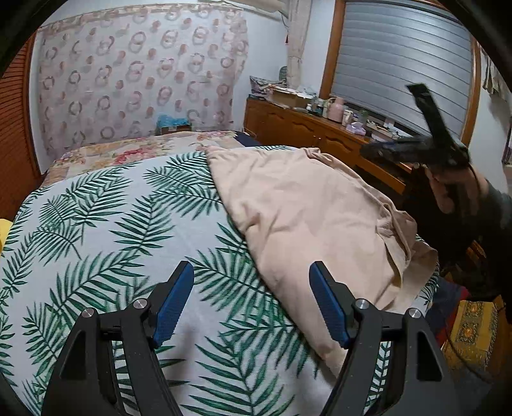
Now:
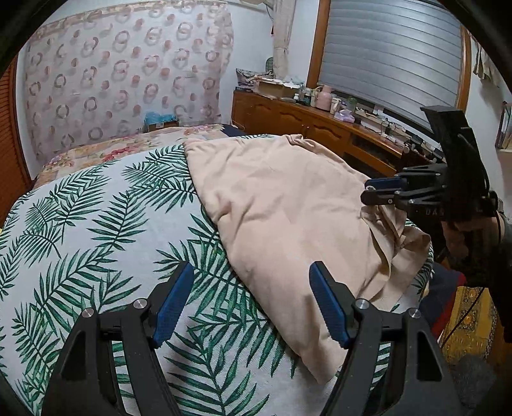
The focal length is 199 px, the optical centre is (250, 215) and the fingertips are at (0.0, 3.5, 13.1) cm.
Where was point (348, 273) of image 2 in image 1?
[364, 285]
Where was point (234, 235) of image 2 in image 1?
[263, 246]
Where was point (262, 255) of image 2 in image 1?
[289, 266]
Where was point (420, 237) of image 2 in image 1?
[428, 252]
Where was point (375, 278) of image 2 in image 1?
[387, 290]
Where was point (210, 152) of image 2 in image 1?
[233, 161]
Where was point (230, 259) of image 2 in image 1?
[259, 268]
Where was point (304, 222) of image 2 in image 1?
[325, 235]
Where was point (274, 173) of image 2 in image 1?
[296, 186]
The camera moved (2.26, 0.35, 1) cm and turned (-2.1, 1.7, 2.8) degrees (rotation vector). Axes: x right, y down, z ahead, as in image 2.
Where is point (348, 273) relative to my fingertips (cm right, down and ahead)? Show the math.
In image 1: (364, 285)
Lens distortion: too large to triangulate
Depth by eye ≈ 15.2 cm
Right of the camera ≈ 8.4 cm
Down from the camera ≈ 5.0 cm
Offset = (right, down, depth) - fingertips = (8.4, 5.0, 15.2) - (0.0, 3.5, 13.1) = (8.4, 1.5, 2.1) cm
Between the fingers? no
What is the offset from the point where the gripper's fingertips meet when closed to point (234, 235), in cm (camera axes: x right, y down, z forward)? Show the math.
In image 1: (263, 246)
Lens distortion: small
Without the rotation = (263, 246) rotated by (2.1, -1.7, -2.8) degrees = (258, 238)
Shift in x = 258 - 234 = 24 px
Pixels from centre = 258 - 250 = 8 px
Depth = (focal length · move right - pixels from centre · move ahead) / shift = (199 · 2.26 - 8 · 1) / 24 = (449.74 - 8) / 24 = 441.74 / 24 = 18.4 cm
Right of the camera = (x - centre x) · depth / focal length = (234 - 250) · 18.4 / 199 = -1.5 cm
Down from the camera = (y - centre y) · depth / focal length = (235 - 215) · 18.4 / 199 = 1.8 cm
Offset = (right, down, depth) - fingertips = (-1.5, 1.8, 18.4) - (0.0, 3.5, 13.1) = (-1.5, -1.7, 5.3) cm
Between the fingers? no
